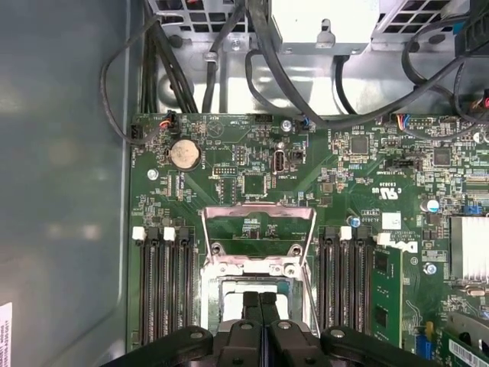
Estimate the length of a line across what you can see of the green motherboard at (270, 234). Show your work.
True span ≈ 21.9 cm
Edges: (130, 232), (450, 238)
Apparent span = √((450 − 130)² + (238 − 232)²) = 320 px
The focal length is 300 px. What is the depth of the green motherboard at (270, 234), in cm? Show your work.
Depth = focal length × true span / apparent span = 300 × 21.9 / 320 = 20.5 cm
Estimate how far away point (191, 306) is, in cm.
21.0
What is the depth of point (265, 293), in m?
0.154
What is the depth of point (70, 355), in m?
0.151
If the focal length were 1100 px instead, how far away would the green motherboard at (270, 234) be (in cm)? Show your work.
Depth = focal length × true span / apparent span = 1100 × 21.9 / 320 = 75.3 cm
